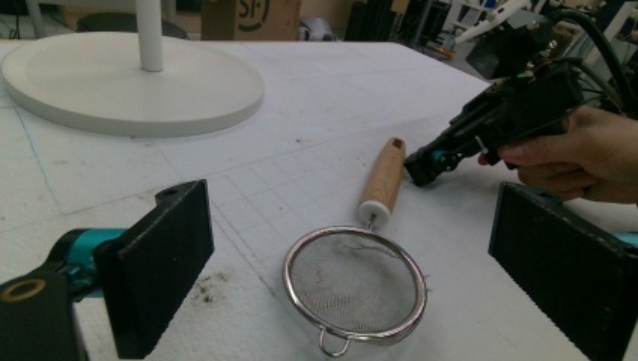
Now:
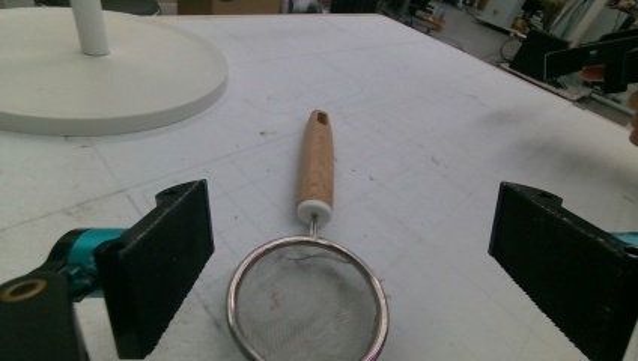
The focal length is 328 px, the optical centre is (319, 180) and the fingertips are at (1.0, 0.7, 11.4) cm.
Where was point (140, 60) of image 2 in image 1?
[190, 77]
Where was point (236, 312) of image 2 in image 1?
[291, 282]
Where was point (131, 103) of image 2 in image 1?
[185, 111]
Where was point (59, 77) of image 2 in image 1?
[124, 88]
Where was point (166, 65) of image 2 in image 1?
[212, 81]
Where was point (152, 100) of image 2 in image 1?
[203, 109]
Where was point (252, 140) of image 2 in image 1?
[289, 146]
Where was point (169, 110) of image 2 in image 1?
[217, 118]
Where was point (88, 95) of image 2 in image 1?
[149, 104]
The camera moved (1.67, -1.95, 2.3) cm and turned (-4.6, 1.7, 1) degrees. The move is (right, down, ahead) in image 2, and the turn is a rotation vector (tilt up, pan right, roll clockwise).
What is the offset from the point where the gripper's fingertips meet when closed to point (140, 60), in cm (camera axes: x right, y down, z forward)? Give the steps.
Match in image 1: (190, 77)
Lens distortion: small
With the camera's turn undone = (190, 77) rotated by (4.6, -1.7, -1) degrees = (173, 48)
Parallax in x = 173 - 140 = 33 px
Pixels from centre = 173 - 319 = -146 px
Depth = (focal length × move right - pixels from centre × move ahead) / parallax = (328 × 1.67 - (-146) × 2.3) / 33 = (547.76 - (-335.8)) / 33 = 883.56 / 33 = 26.8 cm
Right of the camera = (x - centre x) × depth / focal length = (140 - 319) × 26.8 / 328 = -14.6 cm
Down from the camera = (y - centre y) × depth / focal length = (60 - 180) × 26.8 / 328 = -9.8 cm
Offset = (right, down, depth) - fingertips = (-14.6, -9.8, 26.8) - (1.0, 0.7, 11.4) = (-15.6, -10.5, 15.4) cm
Between the fingers? no
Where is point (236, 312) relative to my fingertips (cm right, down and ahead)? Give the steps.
Match in image 1: (291, 282)
Lens distortion: small
With the camera's turn undone = (291, 282) rotated by (4.6, -1.7, -1) degrees = (283, 255)
Parallax in y = 255 - 312 = -57 px
Pixels from centre = 255 - 180 = 75 px
Depth = (focal length × move down - pixels from centre × move ahead) / parallax = (328 × (-1.95) - 75 × 2.3) / (-57) = (-639.6 - 172.5) / (-57) = -812.1 / (-57) = 14.2 cm
Right of the camera = (x - centre x) × depth / focal length = (236 - 319) × 14.2 / 328 = -3.6 cm
Down from the camera = (y - centre y) × depth / focal length = (312 - 180) × 14.2 / 328 = 5.7 cm
Offset = (right, down, depth) - fingertips = (-3.6, 5.7, 14.2) - (1.0, 0.7, 11.4) = (-4.6, 5.0, 2.8) cm
Between the fingers? no
